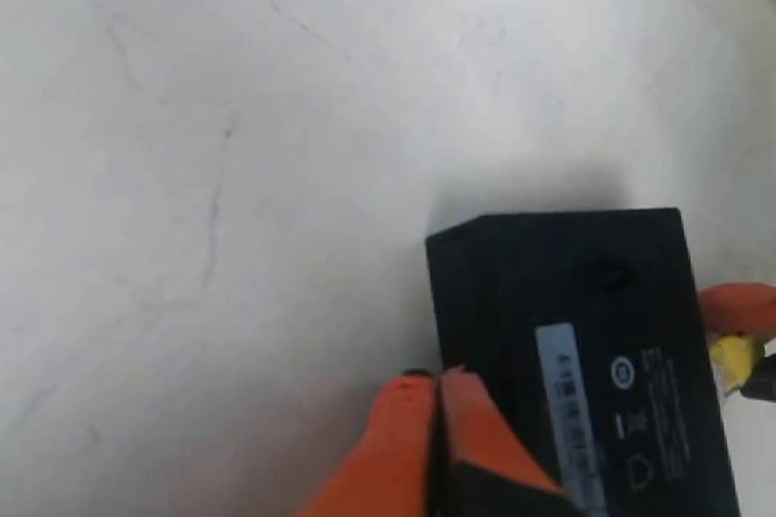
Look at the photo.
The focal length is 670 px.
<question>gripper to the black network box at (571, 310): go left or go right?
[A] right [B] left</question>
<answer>A</answer>
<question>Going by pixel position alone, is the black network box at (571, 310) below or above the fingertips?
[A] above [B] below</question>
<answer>A</answer>
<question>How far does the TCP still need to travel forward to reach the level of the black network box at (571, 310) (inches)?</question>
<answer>0.4 inches</answer>
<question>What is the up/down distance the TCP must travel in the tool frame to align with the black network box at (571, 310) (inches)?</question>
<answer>Up 0.7 inches</answer>
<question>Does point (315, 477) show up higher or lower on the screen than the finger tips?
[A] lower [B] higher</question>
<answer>A</answer>
